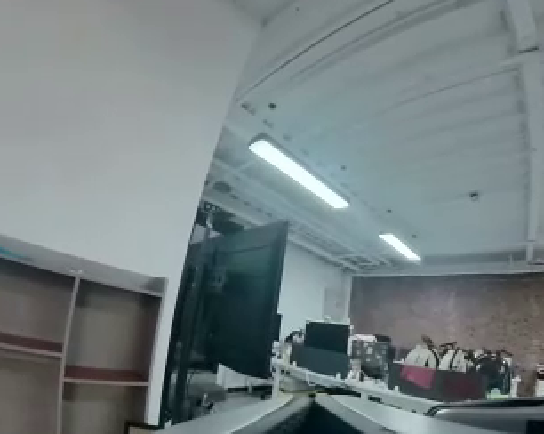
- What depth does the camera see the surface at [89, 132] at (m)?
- Roughly 0.84 m.
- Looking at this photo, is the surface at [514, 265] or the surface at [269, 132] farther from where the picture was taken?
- The surface at [514, 265] is the farther one.
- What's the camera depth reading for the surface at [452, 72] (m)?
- Depth: 1.49 m.
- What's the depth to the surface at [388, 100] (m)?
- Looks like 1.88 m.
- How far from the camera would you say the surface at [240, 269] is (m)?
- 1.33 m or so.
